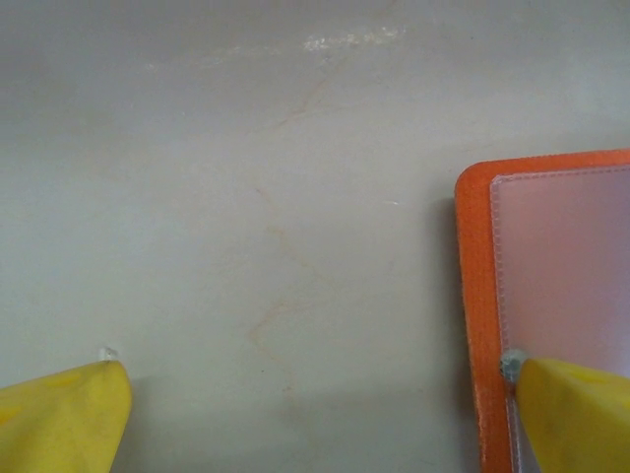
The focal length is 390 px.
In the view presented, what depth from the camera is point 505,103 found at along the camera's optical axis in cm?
11.0

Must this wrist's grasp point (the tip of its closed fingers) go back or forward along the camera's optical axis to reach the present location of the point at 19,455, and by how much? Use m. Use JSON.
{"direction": "back", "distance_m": 0.031}

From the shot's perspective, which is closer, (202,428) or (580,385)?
(580,385)

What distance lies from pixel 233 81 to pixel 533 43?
0.284 feet

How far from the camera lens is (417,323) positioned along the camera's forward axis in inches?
4.26

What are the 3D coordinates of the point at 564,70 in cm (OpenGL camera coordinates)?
(7.2, 4.8, -11.1)

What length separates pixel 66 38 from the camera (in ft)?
0.348

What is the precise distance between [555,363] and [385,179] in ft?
0.198

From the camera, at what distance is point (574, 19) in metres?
0.111

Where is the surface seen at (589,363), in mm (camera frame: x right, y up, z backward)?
(72, -34, -101)

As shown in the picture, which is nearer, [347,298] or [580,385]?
[580,385]

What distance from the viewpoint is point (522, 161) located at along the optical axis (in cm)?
10.1

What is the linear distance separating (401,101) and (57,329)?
0.114 m

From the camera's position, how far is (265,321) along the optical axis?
4.20 inches

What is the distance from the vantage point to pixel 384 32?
109 mm

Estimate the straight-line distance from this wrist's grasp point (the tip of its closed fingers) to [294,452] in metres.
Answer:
0.029

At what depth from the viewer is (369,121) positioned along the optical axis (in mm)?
109

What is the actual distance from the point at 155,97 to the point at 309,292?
0.069 metres

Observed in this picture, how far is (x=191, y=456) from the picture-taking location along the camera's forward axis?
105mm

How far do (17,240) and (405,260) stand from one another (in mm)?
107

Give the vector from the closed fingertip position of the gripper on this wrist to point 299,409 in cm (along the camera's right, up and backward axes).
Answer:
(-0.6, -1.3, -1.3)

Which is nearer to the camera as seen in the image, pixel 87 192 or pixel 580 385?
pixel 580 385

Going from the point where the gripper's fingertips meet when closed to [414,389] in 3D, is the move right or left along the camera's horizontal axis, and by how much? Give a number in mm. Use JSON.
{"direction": "right", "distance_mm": 26}

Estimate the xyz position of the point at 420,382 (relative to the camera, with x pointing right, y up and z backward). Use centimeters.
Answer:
(2.9, -4.1, -10.8)

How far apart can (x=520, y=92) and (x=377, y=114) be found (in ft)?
0.138
